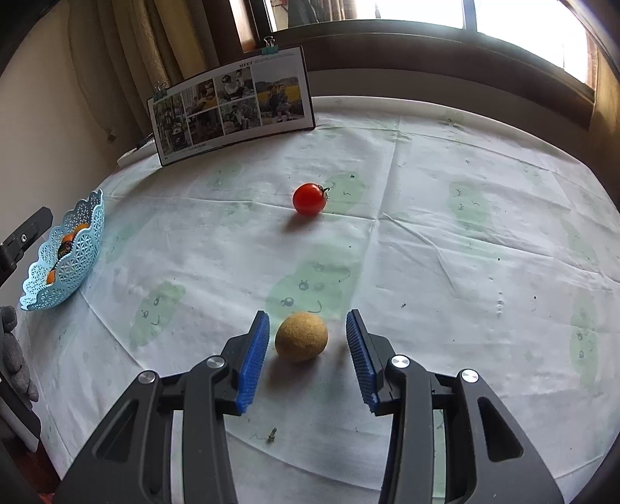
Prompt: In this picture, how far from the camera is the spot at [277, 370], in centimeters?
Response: Approx. 12.1 cm.

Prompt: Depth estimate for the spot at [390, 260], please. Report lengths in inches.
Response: Approx. 6.1 in.

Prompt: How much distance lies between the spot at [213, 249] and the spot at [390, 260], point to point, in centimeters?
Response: Approx. 14.0 cm.

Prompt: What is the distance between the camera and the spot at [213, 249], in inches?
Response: Approx. 7.5 in.

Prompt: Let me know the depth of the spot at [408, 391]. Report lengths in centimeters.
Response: Approx. 6.1 cm.

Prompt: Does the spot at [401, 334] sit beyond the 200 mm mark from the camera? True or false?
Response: False.

